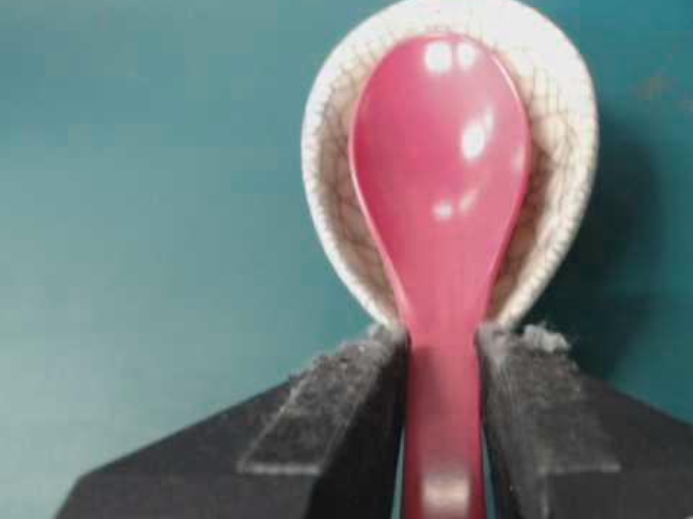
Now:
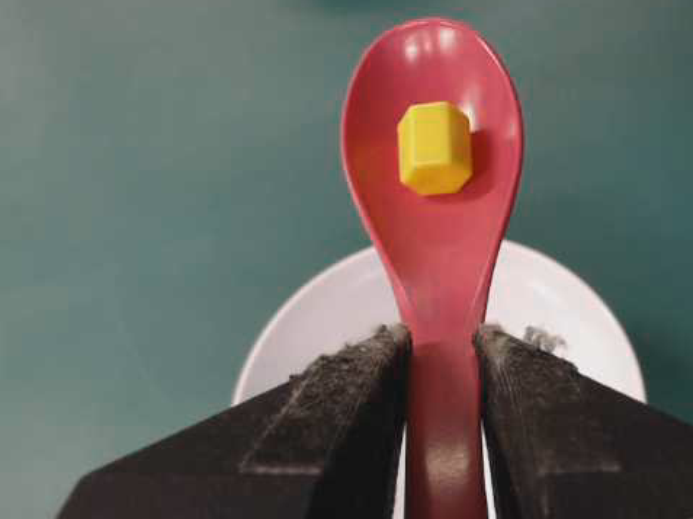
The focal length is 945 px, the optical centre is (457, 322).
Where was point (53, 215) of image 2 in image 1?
out of view
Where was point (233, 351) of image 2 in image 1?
out of view
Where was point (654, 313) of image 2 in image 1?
out of view
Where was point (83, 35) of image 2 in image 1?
out of view
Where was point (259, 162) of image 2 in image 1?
out of view
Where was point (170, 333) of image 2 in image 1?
out of view
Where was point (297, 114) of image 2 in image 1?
out of view
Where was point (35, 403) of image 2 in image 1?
out of view
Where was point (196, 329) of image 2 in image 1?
out of view
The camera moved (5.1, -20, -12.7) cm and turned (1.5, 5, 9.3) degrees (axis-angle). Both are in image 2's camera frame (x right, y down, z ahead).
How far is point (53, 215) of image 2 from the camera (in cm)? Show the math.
Match in image 1: out of view, so can't triangulate
Estimated depth ≈ 51.5 cm
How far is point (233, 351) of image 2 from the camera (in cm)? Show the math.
Match in image 1: out of view, so can't triangulate
Estimated depth ≈ 45.7 cm
